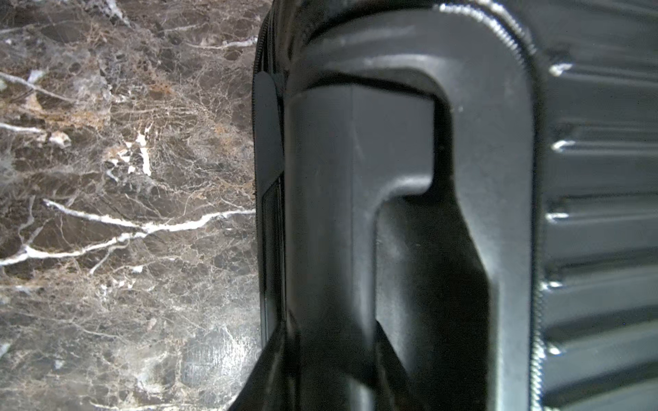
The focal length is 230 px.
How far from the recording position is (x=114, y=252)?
0.23 metres

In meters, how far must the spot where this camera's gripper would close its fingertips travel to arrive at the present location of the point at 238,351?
0.22

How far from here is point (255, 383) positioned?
0.06 m

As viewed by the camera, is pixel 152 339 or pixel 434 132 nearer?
pixel 434 132

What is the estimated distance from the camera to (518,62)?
0.216ft

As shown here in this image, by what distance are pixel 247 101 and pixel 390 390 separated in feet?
0.87

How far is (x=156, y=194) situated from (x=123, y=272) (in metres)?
0.08

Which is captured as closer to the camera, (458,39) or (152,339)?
(458,39)

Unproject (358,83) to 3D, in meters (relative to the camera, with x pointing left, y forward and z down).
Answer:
(-0.009, 0.064, -0.030)

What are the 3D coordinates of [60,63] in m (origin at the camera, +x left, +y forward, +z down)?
(0.252, 0.219, -0.122)

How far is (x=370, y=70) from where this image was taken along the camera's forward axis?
62 mm

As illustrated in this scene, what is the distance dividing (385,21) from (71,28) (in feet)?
1.06

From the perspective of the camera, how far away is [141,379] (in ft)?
0.78

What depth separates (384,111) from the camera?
63 millimetres

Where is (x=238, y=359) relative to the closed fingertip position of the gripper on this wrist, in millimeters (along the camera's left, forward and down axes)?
(96, 161, 115)

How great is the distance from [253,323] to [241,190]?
140 mm

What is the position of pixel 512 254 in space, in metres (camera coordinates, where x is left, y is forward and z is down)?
(-0.061, 0.074, 0.017)

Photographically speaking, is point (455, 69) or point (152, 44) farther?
point (152, 44)

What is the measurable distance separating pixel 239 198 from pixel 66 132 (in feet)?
0.55

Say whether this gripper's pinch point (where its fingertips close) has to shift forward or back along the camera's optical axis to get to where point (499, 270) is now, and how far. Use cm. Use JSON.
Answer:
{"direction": "back", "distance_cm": 2.1}

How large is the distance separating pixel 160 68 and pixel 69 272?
0.21 meters

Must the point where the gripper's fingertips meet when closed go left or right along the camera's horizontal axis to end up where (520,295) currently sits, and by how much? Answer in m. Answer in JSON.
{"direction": "right", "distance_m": 0.065}

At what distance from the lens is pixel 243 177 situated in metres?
0.26

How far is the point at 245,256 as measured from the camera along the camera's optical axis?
25.6 centimetres

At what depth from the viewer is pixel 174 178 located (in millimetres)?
240
